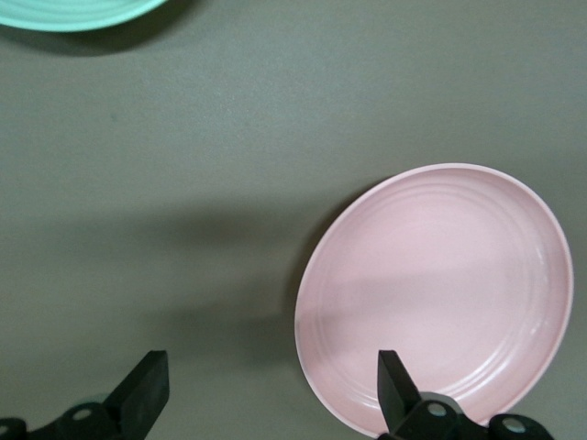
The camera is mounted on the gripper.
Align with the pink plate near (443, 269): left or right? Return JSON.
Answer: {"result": "right"}
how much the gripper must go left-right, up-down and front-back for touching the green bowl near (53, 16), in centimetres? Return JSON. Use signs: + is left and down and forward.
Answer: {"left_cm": 11.2, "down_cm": -16.5, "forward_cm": 2.8}
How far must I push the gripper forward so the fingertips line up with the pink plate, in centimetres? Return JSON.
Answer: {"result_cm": 9.2}
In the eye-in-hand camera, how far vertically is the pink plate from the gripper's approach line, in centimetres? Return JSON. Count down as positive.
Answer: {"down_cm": -2.1}
